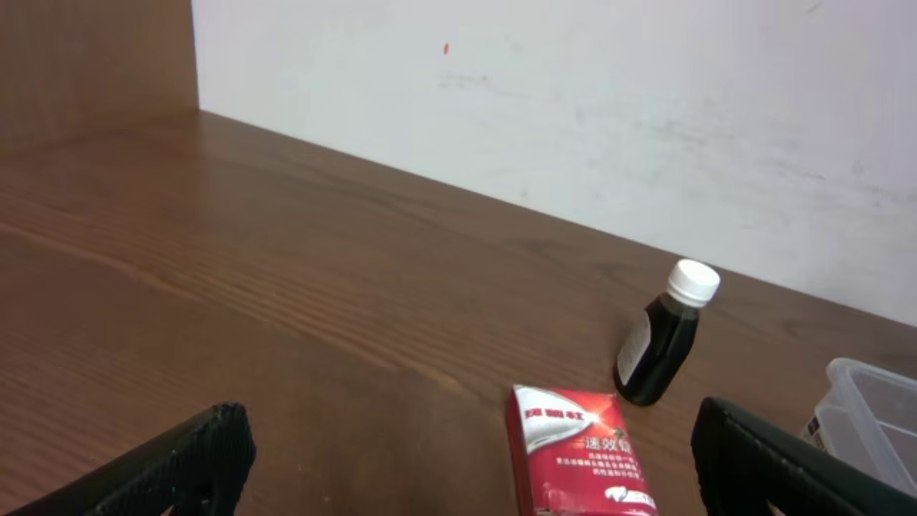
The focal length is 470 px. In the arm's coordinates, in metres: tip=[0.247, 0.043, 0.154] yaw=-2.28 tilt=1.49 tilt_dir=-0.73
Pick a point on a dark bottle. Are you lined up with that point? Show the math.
Dark bottle: at (661, 338)
Going straight down, the gripper lands: below the image
Error right in the image ≈ 0.169 m
Error up in the image ≈ 0.189 m
Image right, in the arm's axes = (cos(yaw), sin(yaw)) = (cos(-2.28), sin(-2.28)) = (-0.651, -0.759)
Image up, in the arm's axes = (-sin(yaw), cos(yaw)) = (0.759, -0.651)
Move = error right × image right + error up × image up = 0.169 × (-0.651, -0.759) + 0.189 × (0.759, -0.651) = (0.033, -0.251) m
Target = tip + move = (0.247, 0.043) + (0.033, -0.251) = (0.280, -0.208) m
Distance to move = √(0.033² + (-0.251)²) = 0.253 m
Lined up (within 0.02 m)? 0.253 ≥ 0.02, so no
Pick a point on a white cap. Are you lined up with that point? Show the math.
White cap: at (692, 280)
Going straight down, the gripper lands: below the image
Error right in the image ≈ 0.171 m
Error up in the image ≈ 0.193 m
Image right, in the arm's axes = (cos(yaw), sin(yaw)) = (cos(-2.28), sin(-2.28)) = (-0.651, -0.759)
Image up, in the arm's axes = (-sin(yaw), cos(yaw)) = (0.759, -0.651)
Move = error right × image right + error up × image up = 0.171 × (-0.651, -0.759) + 0.193 × (0.759, -0.651) = (0.035, -0.255) m
Target = tip + move = (0.247, 0.043) + (0.035, -0.255) = (0.282, -0.212) m
Distance to move = √(0.035² + (-0.255)²) = 0.257 m
Lined up (within 0.02 m)? 0.257 ≥ 0.02, so no
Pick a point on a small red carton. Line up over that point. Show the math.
Small red carton: at (578, 467)
Going straight down, the gripper lands: below the image
Error right in the image ≈ 0.094 m
Error up in the image ≈ 0.091 m
Image right, in the arm's axes = (cos(yaw), sin(yaw)) = (cos(-2.28), sin(-2.28)) = (-0.651, -0.759)
Image up, in the arm's axes = (-sin(yaw), cos(yaw)) = (0.759, -0.651)
Move = error right × image right + error up × image up = 0.094 × (-0.651, -0.759) + 0.091 × (0.759, -0.651) = (0.008, -0.131) m
Target = tip + move = (0.247, 0.043) + (0.008, -0.131) = (0.255, -0.088) m
Distance to move = √(0.008² + (-0.131)²) = 0.131 m
Lined up already (within 0.02 m)? 0.131 ≥ 0.02, so no
